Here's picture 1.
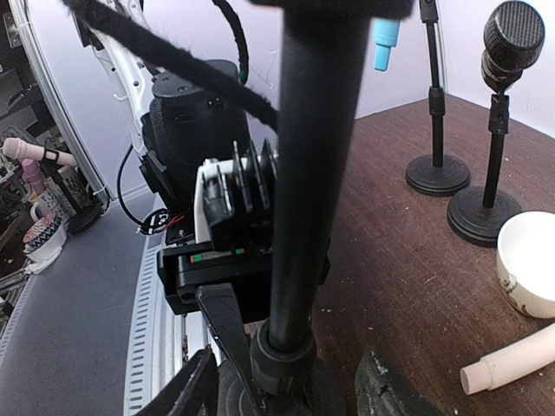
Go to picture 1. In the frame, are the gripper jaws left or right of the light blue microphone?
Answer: left
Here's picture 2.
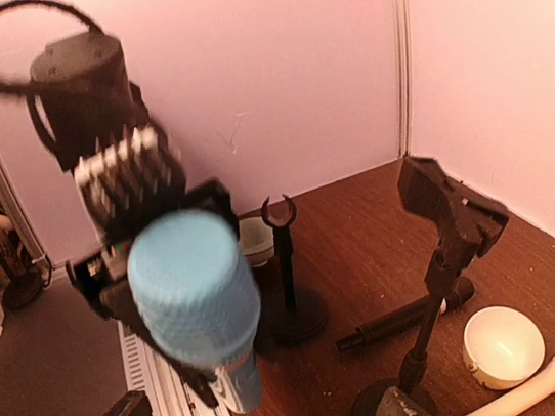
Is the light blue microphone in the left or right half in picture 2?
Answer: left
